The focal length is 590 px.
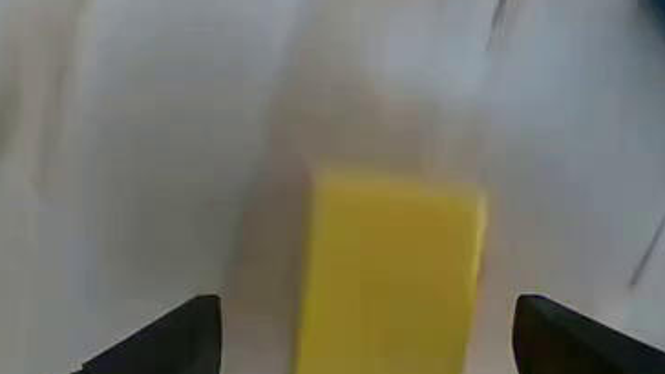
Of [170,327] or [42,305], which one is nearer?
[170,327]

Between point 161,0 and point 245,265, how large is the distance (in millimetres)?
57

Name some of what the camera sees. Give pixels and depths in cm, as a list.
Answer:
- yellow block (384, 349): 9.7 cm

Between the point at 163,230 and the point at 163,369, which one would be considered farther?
the point at 163,230

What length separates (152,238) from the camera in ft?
0.405

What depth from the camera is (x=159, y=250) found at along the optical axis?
124 millimetres

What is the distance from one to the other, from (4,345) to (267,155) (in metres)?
0.072

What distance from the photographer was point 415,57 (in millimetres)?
121

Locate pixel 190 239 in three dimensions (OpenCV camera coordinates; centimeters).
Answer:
(-3.0, 1.1, 12.4)

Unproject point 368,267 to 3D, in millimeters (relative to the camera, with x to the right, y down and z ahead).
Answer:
(6, 13, 97)

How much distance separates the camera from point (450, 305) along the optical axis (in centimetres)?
9.7

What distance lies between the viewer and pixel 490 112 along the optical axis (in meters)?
0.122

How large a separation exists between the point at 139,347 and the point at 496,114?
0.082m

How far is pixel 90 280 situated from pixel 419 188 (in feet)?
0.244

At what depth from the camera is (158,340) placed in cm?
8.2

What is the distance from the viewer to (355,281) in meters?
0.097

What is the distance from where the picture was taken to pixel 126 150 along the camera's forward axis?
12.2cm
